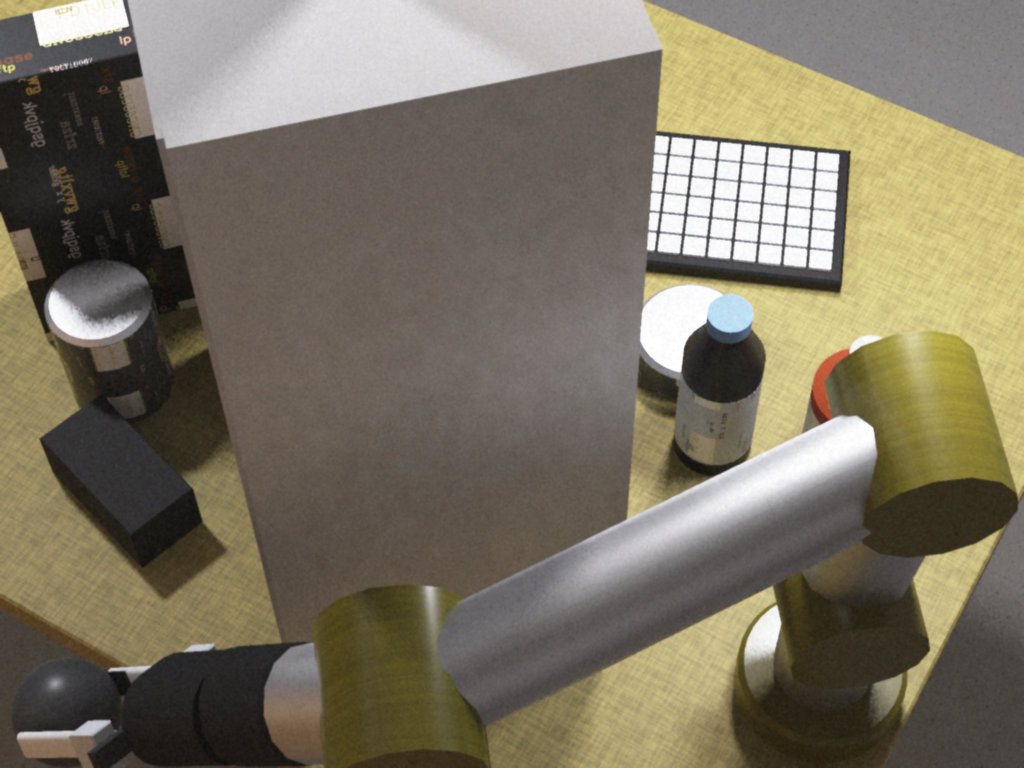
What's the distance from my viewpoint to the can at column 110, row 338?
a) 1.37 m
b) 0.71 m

a)

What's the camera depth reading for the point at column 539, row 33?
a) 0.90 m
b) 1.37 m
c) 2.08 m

a)

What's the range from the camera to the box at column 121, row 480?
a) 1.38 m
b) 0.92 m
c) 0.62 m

a)

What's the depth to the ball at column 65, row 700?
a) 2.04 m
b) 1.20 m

b)

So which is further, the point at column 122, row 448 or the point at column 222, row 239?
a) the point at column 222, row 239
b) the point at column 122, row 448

b)

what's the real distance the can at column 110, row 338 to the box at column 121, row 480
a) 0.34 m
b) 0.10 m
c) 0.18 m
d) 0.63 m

b)

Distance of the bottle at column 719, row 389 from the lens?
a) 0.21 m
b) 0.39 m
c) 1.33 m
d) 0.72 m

c)

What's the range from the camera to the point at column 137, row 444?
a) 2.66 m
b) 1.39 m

b)

